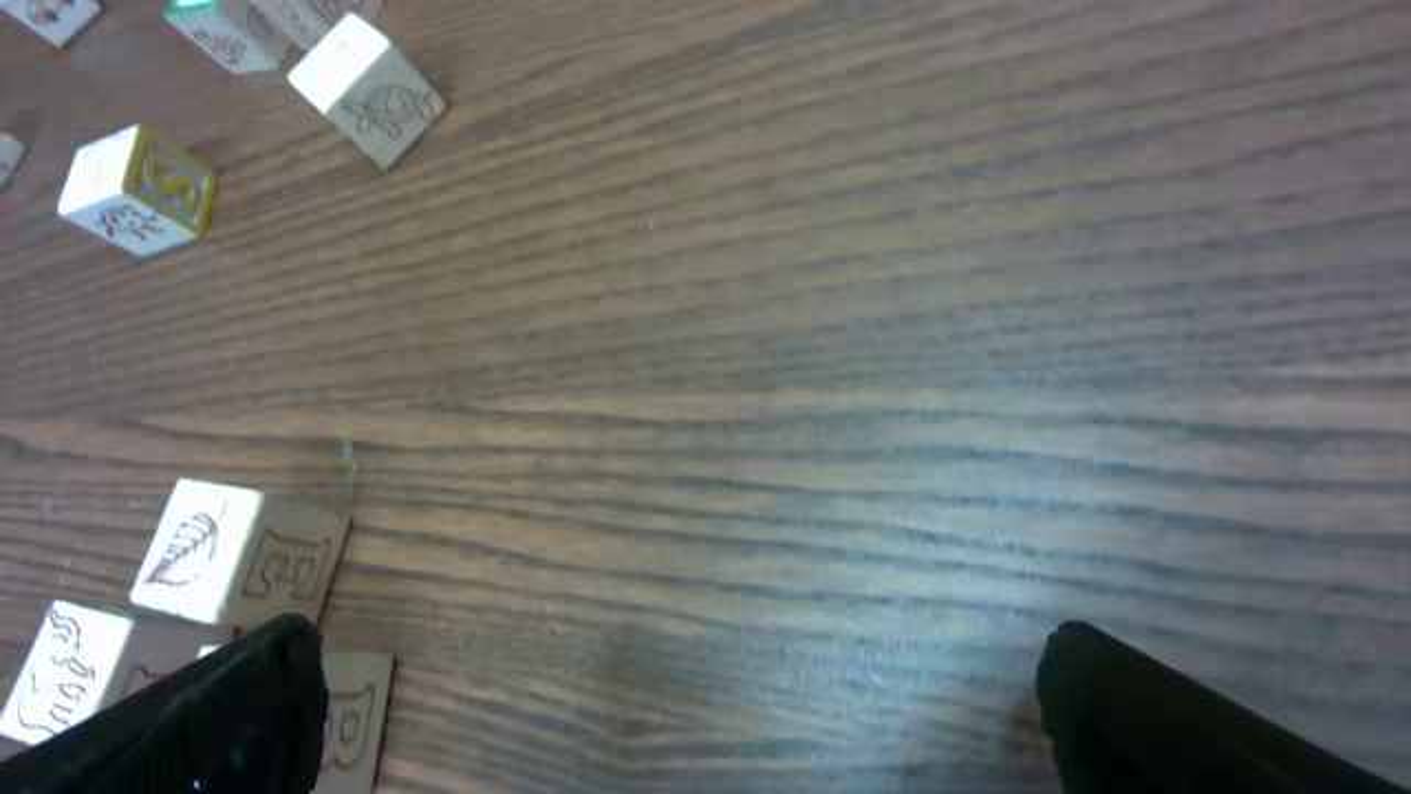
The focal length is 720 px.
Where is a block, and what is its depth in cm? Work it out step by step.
Position in the image: (139, 188)
Endpoints: (114, 244), (166, 141)
Apparent span = √((166 − 114)² + (244 − 141)²) = 115 px
True span ≈ 4.3 cm
Distance from the camera = focal length × true span / apparent span = 720 × 4.3 / 115 = 26.9 cm
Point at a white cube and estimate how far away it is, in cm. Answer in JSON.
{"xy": [104, 651], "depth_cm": 16.6}
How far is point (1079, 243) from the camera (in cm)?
15.3
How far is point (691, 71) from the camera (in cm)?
21.2
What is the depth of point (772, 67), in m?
0.201
